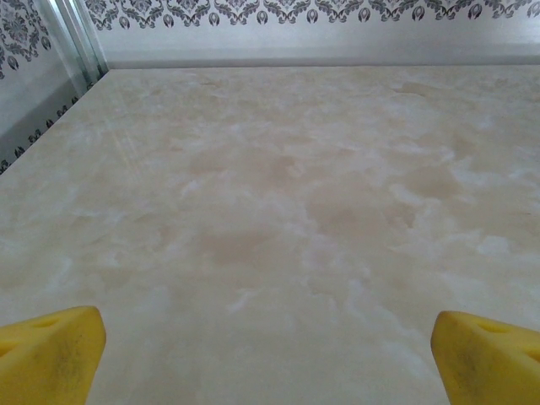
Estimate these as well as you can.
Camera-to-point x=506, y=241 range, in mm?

About 199 mm from the camera.

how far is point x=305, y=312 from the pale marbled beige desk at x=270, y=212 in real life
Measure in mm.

It comes to 78 mm.

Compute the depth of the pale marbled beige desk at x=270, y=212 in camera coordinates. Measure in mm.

That's 231 mm.

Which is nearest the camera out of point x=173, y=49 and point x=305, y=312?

The nearer one is point x=305, y=312.

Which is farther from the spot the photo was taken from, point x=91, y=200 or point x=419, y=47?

Point x=419, y=47, I'd say.

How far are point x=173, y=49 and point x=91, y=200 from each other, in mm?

The distance is about 273 mm.

